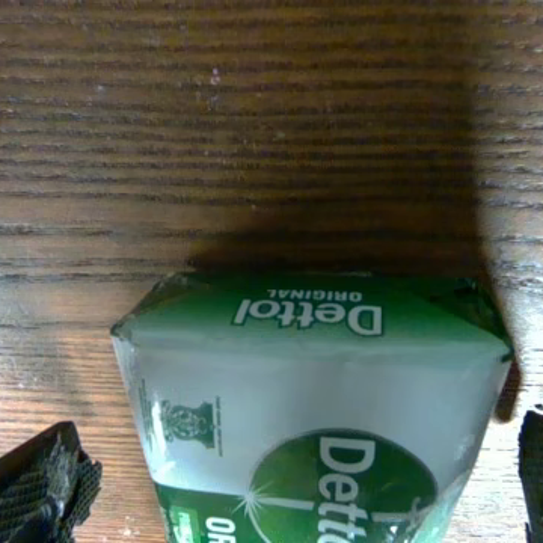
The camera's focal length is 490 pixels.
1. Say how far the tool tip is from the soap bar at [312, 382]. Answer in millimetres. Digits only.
38
